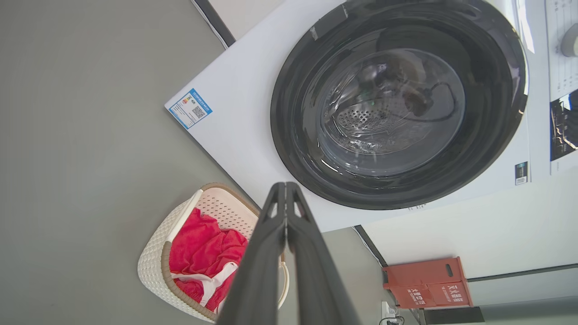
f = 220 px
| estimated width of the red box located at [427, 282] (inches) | 12.8 |
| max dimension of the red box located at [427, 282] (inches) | 18.8 |
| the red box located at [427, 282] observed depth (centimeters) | 135.7 |
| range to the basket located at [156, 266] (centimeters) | 35.5 |
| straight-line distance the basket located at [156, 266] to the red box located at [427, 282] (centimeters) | 161.1 |
